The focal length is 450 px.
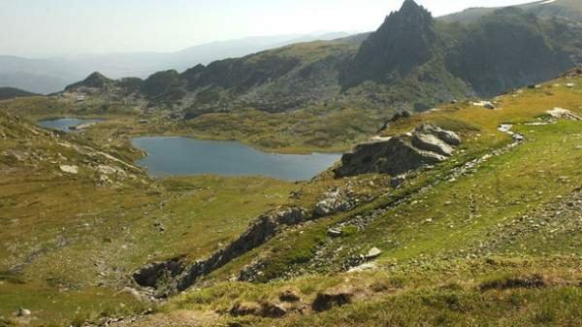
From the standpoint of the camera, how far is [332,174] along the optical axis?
187 feet

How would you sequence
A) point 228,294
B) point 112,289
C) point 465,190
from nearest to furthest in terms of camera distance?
1. point 228,294
2. point 465,190
3. point 112,289

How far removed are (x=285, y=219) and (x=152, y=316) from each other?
21689mm

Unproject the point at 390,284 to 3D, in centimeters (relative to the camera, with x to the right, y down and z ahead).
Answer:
(462, 563, 2073)

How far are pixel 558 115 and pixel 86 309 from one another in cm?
6380

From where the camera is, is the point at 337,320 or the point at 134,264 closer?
the point at 337,320

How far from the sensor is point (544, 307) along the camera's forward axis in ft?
49.8

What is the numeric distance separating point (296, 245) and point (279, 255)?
1.74 m

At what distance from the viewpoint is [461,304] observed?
55.6 feet

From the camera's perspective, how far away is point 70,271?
61.3 metres

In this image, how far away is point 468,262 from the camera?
2175cm

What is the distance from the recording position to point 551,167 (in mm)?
35125

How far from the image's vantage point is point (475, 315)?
16.1m

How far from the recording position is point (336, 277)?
75.0 feet

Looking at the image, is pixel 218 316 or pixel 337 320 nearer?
pixel 337 320

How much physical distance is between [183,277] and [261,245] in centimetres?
1473

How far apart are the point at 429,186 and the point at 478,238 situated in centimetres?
1211

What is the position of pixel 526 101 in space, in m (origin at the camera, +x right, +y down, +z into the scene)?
(41.97, -11.08, 79.69)

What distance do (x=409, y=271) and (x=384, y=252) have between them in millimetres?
7593

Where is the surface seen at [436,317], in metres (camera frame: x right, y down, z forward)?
(5.32, 5.62, 16.27)

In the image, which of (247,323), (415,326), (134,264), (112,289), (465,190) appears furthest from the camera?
(134,264)

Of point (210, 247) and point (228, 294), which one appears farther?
point (210, 247)

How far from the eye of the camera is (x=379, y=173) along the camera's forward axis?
47.6 meters
